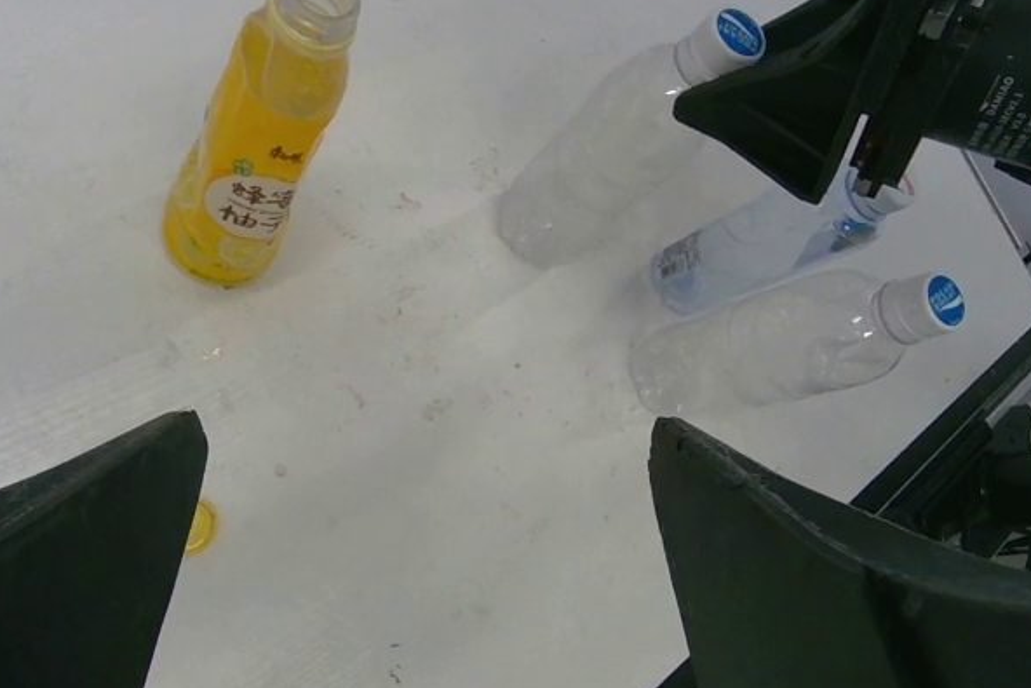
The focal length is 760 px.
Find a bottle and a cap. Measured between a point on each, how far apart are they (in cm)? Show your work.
Bottle: pixel (277, 98), depth ≈ 27.8 cm
Cap: pixel (923, 309), depth ≈ 34.4 cm
Gap across the image ≈ 29.2 cm
Depth gap = 34.4 - 27.8 = 6.6 cm
Straight-line distance = √(gap across the image² + depth gap²) = √(29.2² + 6.6²) = 29.9 cm
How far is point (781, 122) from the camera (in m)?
0.318
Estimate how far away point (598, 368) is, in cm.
52.0
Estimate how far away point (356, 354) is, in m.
0.454
